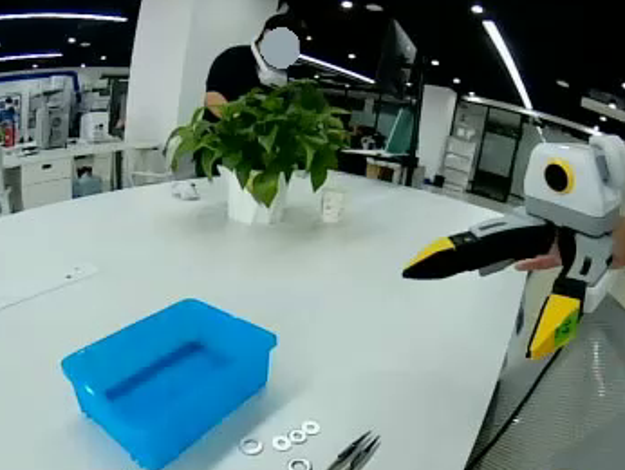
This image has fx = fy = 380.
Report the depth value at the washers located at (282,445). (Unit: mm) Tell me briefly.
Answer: The range from the camera to the washers located at (282,445) is 272 mm.
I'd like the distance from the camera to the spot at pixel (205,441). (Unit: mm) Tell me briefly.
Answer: The spot at pixel (205,441) has a depth from the camera of 263 mm.
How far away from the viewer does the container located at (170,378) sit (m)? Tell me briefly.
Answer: Along the camera's viewing axis, the container located at (170,378) is 0.330 m out.
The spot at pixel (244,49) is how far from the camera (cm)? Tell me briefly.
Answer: Looking through the camera, the spot at pixel (244,49) is about 163.7 cm away.
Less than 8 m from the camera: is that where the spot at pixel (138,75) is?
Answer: Yes
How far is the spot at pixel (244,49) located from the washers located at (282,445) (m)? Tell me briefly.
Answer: Straight-line distance, the spot at pixel (244,49) to the washers located at (282,445): 1.749 m.
